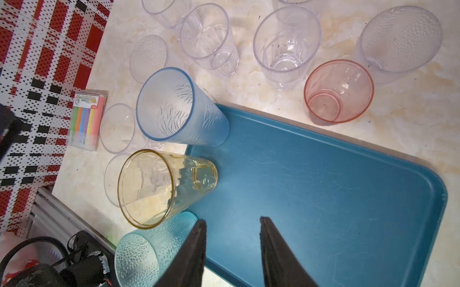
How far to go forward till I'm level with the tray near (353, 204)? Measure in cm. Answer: 11.4
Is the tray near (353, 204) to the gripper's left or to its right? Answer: right
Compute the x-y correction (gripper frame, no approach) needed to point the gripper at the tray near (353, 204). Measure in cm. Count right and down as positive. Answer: (18.1, 9.9)
